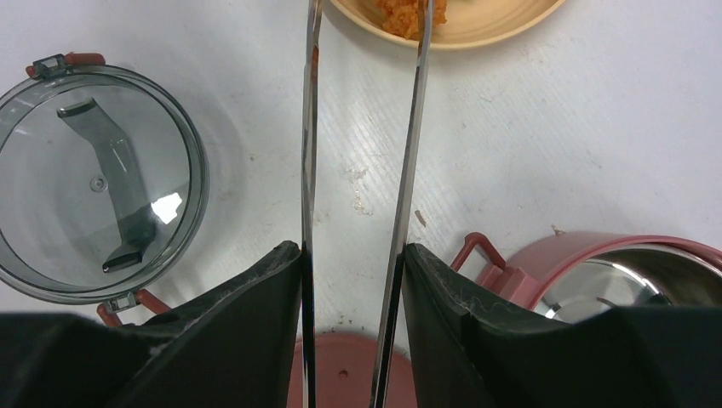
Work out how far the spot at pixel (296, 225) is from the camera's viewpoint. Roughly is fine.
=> 26 cm.
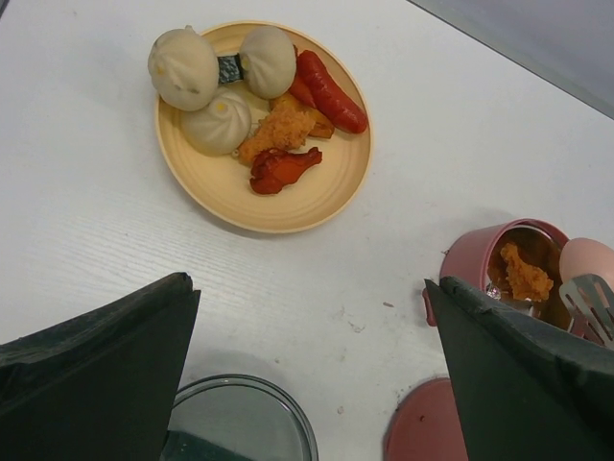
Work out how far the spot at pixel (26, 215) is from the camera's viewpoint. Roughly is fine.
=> 33 cm.
